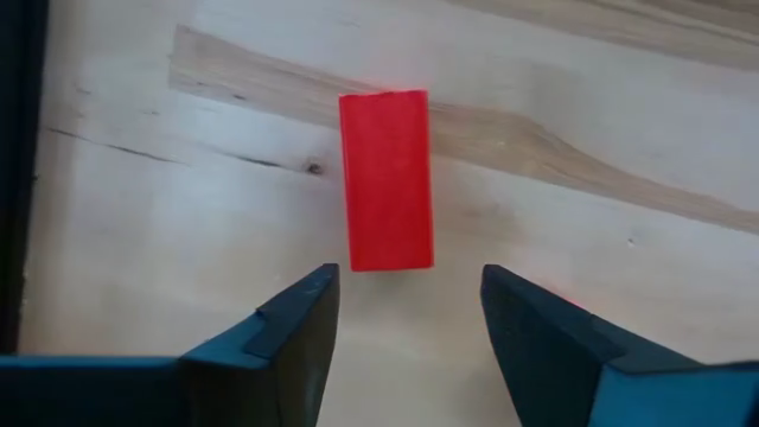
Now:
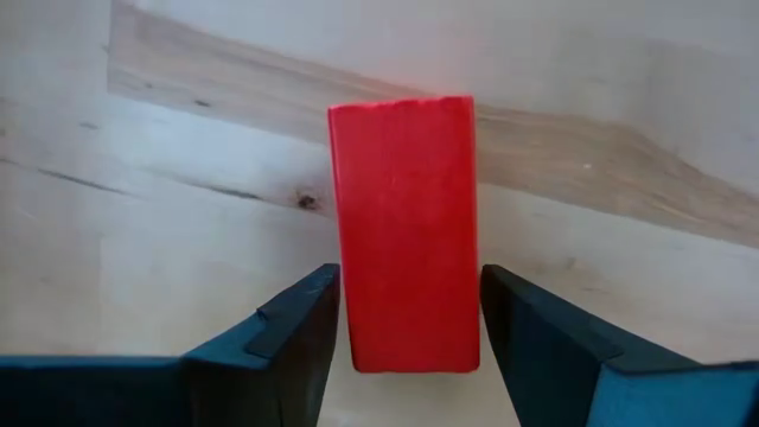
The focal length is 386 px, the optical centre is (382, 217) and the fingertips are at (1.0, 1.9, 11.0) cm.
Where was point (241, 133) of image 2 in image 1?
[267, 118]
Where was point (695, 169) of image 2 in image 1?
[571, 146]
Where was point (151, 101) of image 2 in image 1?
[201, 95]
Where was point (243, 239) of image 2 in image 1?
[265, 197]
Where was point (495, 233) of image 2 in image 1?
[442, 188]
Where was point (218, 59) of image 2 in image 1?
[252, 66]
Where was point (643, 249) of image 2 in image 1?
[541, 200]
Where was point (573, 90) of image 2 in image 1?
[488, 92]
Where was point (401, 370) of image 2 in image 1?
[384, 269]
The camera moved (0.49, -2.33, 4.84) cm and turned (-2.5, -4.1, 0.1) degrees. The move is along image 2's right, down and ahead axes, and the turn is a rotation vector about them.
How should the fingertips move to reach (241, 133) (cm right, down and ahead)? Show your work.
Match in image 1: (267, 118)
Lens distortion: small
Corrected for the turn = (267, 118) rotated by (2.5, 4.1, -0.1) degrees = (295, 102)
Disparity in x = 295 - 241 = 54 px
Pixels from centre = 295 - 382 = -87 px
Depth = (focal length × move right - pixels from centre × move ahead) / disparity = (386 × 0.49 - (-87) × 4.84) / 54 = (189.14 - (-421.08)) / 54 = 610.22 / 54 = 11.3 cm
Right of the camera = (x - centre x) × depth / focal length = (241 - 382) × 11.3 / 386 = -4.1 cm
Down from the camera = (y - centre y) × depth / focal length = (133 - 217) × 11.3 / 386 = -2.5 cm
From the fingertips = (right, down, depth) - fingertips = (-4.1, -2.5, 11.3) - (1.0, 1.9, 11.0) = (-5.1, -4.4, 0.3) cm
Would the fingertips close on that exact spot? no
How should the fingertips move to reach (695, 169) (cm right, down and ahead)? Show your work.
Match in image 1: (571, 146)
Lens distortion: small
Corrected for the turn = (571, 146) rotated by (2.5, 4.1, -0.1) degrees = (608, 125)
Disparity in x = 608 - 695 = -87 px
Pixels from centre = 608 - 382 = 226 px
Depth = (focal length × move right - pixels from centre × move ahead) / disparity = (386 × 0.49 - 226 × 4.84) / (-87) = (189.14 - 1093.84) / (-87) = -904.7 / (-87) = 10.4 cm
Right of the camera ≈ 8.6 cm
Down from the camera ≈ -1.3 cm
From the fingertips = (right, down, depth) - fingertips = (8.6, -1.3, 10.4) - (1.0, 1.9, 11.0) = (7.6, -3.2, -0.6) cm
Would the fingertips close on that exact spot? no
